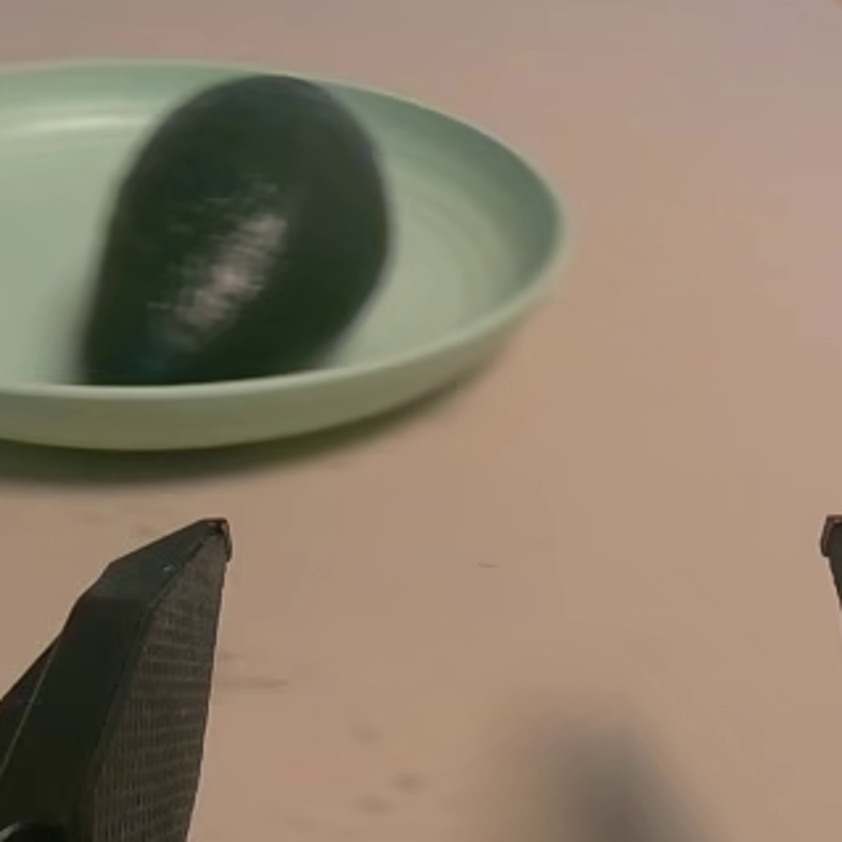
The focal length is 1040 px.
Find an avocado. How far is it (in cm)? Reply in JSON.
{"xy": [238, 228], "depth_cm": 20.0}
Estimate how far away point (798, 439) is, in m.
0.253
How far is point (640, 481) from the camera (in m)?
0.232
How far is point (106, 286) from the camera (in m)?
0.203
